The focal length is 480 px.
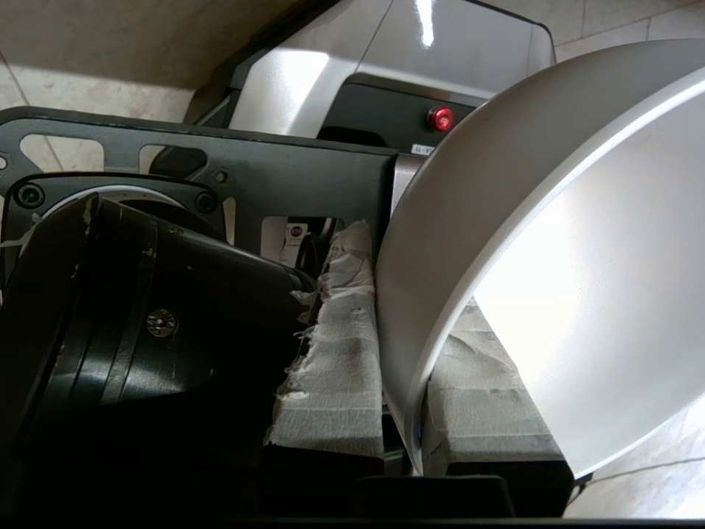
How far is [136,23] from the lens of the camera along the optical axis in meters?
0.594

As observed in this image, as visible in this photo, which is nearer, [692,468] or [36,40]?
[36,40]

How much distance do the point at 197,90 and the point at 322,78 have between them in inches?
8.96

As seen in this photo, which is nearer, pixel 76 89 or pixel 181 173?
pixel 181 173

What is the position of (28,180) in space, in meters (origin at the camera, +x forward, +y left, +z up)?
(0.205, 0.141, 0.037)

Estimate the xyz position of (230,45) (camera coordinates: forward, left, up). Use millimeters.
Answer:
(653, 167, 300)

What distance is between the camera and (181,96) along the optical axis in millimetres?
655

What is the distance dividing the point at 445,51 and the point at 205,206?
38.3 cm

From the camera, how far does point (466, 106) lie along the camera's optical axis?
0.560 metres

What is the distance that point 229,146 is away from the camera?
25.5 centimetres

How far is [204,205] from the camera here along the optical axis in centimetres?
24.7

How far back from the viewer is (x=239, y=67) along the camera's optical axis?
0.471 m

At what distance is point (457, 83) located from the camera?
541 mm

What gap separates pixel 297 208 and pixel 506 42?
0.402 metres

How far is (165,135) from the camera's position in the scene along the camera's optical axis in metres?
0.243

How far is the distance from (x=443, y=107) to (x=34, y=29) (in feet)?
1.599

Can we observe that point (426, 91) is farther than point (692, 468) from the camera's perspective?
No
